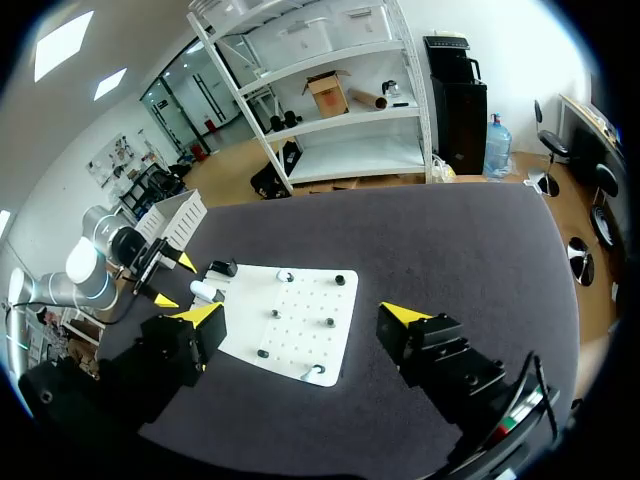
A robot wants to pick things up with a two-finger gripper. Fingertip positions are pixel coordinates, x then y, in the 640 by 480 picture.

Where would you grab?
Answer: [[275, 266], [300, 286]]

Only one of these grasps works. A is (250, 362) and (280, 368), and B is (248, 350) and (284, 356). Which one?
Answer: B

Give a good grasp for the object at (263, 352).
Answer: [[264, 365], [266, 344]]

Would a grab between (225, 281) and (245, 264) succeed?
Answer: Yes

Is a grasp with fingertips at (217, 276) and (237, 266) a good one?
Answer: No

